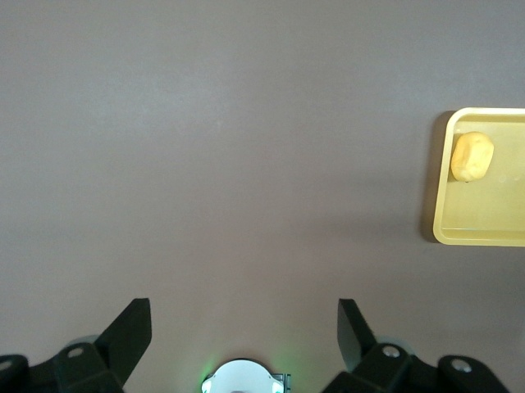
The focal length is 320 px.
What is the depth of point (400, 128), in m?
0.60
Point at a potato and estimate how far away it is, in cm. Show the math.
Position in the image: (472, 155)
Edges: (463, 181), (480, 131)
Apparent span = sqrt((480 - 463)^2 + (181 - 131)^2) = 53 px
Real span: about 9.4 cm
Distance from the camera = focal length * real span / apparent span = 320 * 9.4 / 53 = 56.8 cm
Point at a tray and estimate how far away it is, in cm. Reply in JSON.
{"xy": [442, 232], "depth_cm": 62.8}
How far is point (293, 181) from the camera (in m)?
0.63
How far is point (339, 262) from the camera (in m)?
0.66
